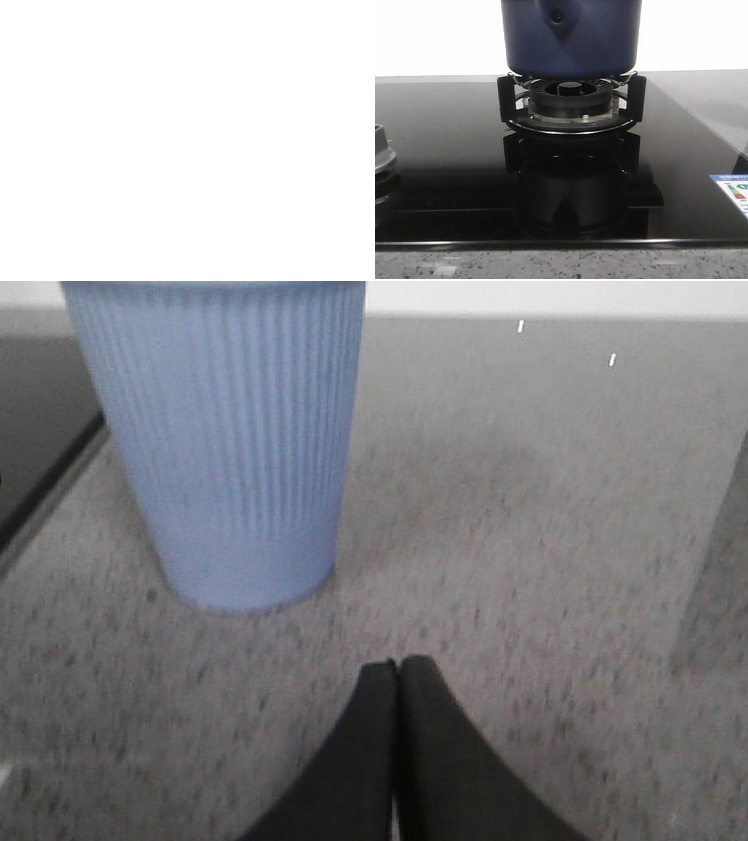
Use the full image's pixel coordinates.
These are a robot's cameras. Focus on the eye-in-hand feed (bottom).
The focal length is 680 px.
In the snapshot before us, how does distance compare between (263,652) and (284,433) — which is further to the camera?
(263,652)

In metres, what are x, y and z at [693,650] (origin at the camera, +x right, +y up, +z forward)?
(0.098, -0.028, 0.208)

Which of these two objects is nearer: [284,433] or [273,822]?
[273,822]

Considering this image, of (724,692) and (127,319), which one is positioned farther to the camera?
(724,692)

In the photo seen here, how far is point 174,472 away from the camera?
0.180m

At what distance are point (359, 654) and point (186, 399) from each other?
87 millimetres

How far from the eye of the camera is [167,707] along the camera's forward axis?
0.185 m

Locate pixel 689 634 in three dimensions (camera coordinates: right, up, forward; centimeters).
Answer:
(10.0, -2.3, 21.4)

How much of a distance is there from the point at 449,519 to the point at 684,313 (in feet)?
1.335

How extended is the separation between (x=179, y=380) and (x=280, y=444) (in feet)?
0.099

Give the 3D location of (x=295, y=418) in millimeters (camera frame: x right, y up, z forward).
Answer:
(-20, 37, 176)

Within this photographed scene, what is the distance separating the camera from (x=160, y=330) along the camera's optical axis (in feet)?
0.499

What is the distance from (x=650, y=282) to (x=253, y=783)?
52.6 cm

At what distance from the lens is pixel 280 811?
0.074 metres

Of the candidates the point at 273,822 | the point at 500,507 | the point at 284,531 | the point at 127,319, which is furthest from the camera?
the point at 500,507

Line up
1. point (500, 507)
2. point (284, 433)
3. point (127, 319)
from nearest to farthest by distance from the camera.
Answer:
1. point (127, 319)
2. point (284, 433)
3. point (500, 507)

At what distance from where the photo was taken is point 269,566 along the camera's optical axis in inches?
8.15

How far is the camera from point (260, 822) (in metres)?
0.072

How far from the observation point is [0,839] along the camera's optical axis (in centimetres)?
15.3

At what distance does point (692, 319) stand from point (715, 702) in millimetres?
452

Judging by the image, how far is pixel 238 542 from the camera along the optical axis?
19.7 centimetres

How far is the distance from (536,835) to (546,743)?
11.5 cm

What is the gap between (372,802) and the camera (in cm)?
7.4
